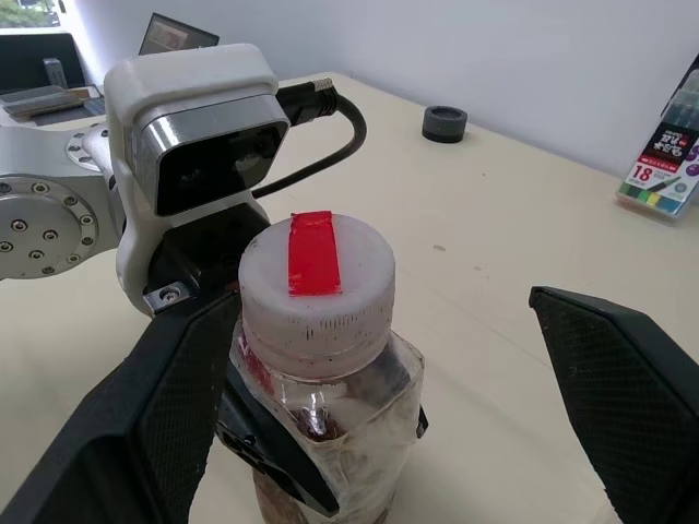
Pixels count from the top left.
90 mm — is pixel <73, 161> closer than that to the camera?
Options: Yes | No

No

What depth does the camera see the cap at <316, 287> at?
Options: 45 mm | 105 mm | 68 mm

105 mm

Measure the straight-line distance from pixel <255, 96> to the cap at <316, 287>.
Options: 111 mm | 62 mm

62 mm

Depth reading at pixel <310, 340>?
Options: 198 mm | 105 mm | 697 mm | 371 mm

105 mm

